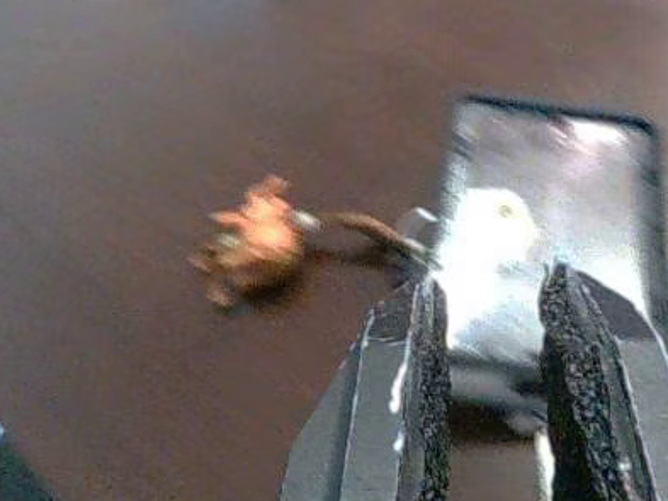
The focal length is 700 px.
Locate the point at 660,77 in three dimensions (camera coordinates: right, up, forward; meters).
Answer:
(0.108, 0.058, 0.216)

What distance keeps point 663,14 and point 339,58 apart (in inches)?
4.87

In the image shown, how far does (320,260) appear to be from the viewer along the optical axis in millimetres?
203

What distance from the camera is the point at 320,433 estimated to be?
3.10 inches

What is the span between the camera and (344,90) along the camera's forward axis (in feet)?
0.838

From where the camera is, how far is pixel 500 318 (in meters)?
0.174

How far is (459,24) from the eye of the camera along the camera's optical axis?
266mm

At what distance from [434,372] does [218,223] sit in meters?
0.148

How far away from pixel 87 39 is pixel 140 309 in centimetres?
18.2

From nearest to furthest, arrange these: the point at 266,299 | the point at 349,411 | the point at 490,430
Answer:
the point at 349,411 → the point at 490,430 → the point at 266,299

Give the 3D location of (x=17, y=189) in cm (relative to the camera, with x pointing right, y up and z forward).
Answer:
(-11.5, 2.3, 26.8)

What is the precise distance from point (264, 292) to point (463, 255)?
0.057 m

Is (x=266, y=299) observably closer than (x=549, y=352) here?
No

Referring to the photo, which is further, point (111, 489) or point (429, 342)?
point (111, 489)

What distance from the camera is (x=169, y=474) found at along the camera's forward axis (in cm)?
17.4

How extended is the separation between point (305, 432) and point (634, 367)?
39 mm

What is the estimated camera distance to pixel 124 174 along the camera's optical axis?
256 millimetres

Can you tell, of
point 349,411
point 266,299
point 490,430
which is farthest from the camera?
point 266,299

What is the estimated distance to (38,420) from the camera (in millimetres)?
195

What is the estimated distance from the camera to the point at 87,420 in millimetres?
191

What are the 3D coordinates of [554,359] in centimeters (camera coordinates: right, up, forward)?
(2.9, -1.4, 8.9)

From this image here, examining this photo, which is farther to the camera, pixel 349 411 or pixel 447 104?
pixel 447 104

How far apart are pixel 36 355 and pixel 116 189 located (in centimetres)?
6.7
